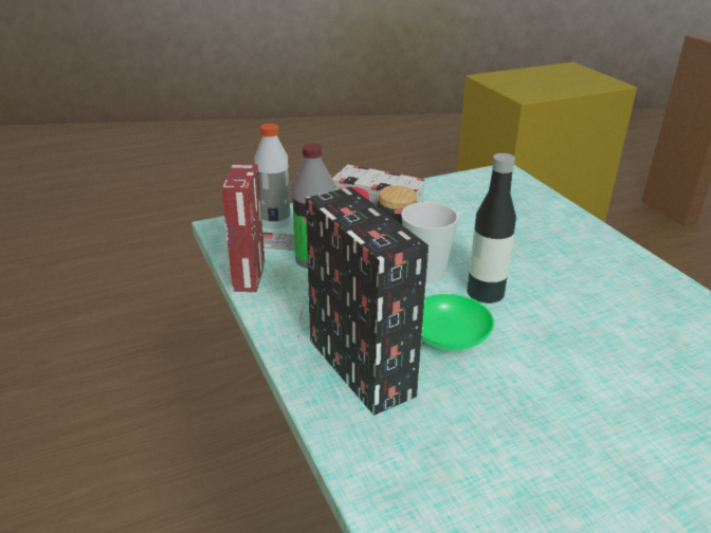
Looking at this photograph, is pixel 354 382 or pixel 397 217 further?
pixel 397 217

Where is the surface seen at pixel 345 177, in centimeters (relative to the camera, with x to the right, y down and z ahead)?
(-1.8, -16.0, 120.7)

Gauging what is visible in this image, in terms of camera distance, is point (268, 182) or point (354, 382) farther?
point (268, 182)

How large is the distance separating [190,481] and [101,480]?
0.244m

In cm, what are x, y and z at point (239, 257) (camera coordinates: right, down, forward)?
(-17.6, -1.4, 102.7)

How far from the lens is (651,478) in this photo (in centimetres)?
75.5

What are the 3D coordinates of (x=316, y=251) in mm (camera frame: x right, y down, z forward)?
(-49, -19, 849)

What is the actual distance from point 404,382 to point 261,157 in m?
0.519

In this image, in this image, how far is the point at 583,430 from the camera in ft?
2.678

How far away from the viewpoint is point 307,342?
958 mm

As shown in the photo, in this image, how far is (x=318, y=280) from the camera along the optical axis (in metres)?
0.869

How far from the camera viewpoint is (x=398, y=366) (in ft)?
2.671

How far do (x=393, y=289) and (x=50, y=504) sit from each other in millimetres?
1469

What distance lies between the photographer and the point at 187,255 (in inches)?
112.13

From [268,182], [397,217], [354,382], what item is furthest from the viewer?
[268,182]

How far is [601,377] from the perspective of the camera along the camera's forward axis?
0.899 m

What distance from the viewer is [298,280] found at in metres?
1.090

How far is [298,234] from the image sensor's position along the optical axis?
3.588 feet

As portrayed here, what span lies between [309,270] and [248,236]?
0.532 feet

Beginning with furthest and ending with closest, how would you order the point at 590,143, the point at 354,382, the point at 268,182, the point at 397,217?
the point at 590,143 > the point at 268,182 > the point at 397,217 > the point at 354,382

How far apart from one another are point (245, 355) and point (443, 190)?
3.850 ft

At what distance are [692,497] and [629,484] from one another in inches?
2.65
